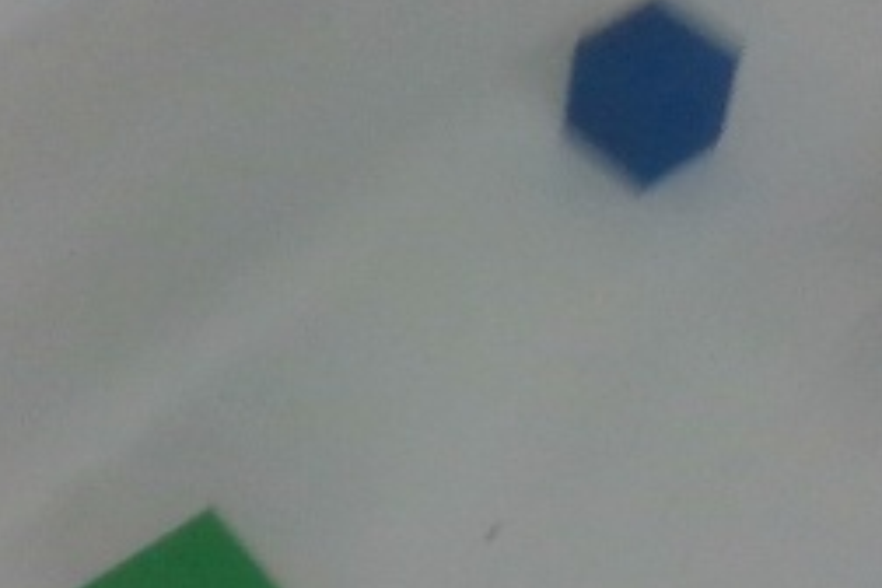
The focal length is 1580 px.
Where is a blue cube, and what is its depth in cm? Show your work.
Pixel: (652, 68)
Edges: (588, 37), (715, 141)
Size in the image = √((715 − 588)² + (141 − 37)²) = 164 px
True size ≈ 7.2 cm
Distance from the camera = focal length × true size ÷ size in the image = 1580 × 7.2 ÷ 164 = 69.4 cm
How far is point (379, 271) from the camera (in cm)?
65.8
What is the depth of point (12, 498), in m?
0.589
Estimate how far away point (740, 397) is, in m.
0.611
